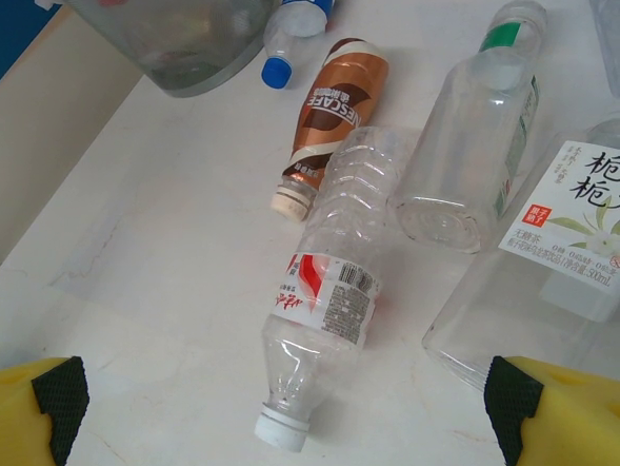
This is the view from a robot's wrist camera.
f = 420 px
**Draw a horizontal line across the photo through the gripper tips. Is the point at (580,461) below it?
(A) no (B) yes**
B

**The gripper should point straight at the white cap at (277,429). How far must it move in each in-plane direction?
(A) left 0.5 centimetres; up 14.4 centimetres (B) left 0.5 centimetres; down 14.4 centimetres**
B

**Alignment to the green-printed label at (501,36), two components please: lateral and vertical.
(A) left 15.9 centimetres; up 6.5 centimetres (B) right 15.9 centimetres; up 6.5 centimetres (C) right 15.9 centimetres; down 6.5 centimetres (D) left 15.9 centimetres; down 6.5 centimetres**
B

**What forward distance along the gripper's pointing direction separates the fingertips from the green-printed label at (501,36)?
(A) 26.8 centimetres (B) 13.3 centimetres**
A

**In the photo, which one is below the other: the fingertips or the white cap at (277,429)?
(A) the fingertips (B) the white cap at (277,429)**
B

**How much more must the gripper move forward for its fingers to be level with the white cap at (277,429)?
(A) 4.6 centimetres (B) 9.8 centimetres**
B

